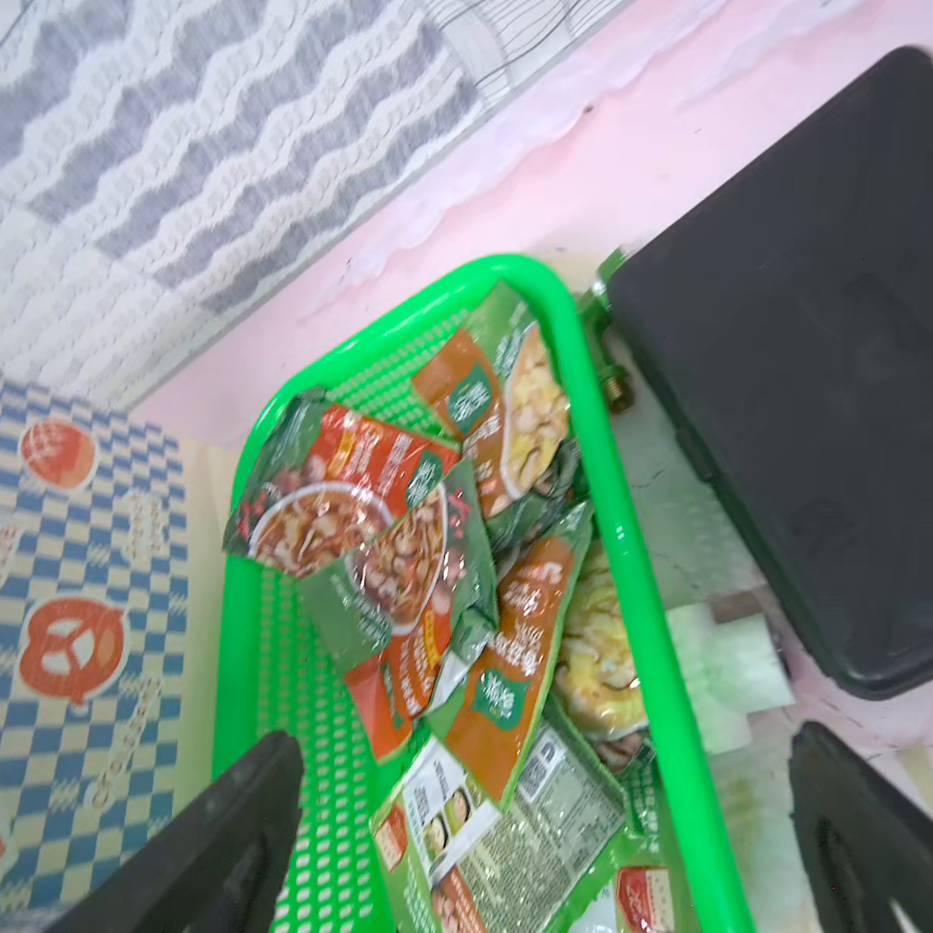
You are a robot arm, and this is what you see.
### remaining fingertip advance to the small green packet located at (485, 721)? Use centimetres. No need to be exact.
13cm.

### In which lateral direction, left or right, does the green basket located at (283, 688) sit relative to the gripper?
Left.

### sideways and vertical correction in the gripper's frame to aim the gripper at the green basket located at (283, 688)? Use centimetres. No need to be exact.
Left: 16cm, down: 17cm.

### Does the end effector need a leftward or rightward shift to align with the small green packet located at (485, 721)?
Left.

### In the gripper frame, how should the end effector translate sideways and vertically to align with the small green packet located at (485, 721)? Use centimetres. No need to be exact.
Left: 3cm, down: 16cm.

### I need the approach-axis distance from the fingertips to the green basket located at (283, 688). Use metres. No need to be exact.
0.16m.

